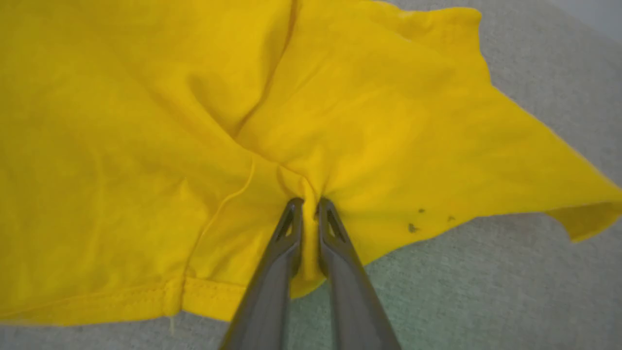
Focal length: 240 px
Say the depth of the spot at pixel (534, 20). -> I'd say 13.5 cm.
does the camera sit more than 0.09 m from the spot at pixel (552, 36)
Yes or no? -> yes
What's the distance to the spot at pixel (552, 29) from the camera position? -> The camera is 13.6 cm from the spot at pixel (552, 29).
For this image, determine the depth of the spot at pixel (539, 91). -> The depth is 12.2 cm.
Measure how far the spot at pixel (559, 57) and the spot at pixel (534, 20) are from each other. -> That's roughly 2.6 cm.
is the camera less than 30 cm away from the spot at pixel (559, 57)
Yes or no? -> yes
